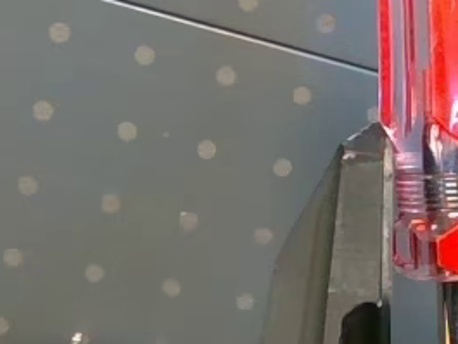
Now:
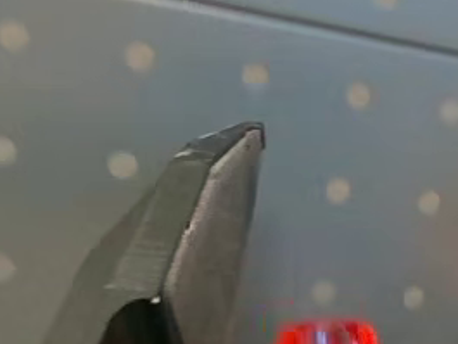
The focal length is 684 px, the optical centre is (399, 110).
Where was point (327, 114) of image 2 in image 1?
out of view
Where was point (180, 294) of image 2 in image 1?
on the gripper
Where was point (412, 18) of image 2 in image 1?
out of view
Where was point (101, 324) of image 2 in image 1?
on the gripper
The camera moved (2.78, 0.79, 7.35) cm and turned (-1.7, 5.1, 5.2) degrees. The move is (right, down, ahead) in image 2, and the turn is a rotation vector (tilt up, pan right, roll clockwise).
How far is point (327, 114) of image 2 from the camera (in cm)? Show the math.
Match in image 1: out of view, so can't triangulate
Depth by eye ≈ 15.9 cm
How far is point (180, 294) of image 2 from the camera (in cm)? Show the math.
Match in image 1: it moves with the camera, so can't triangulate
Depth by eye ≈ 8.0 cm
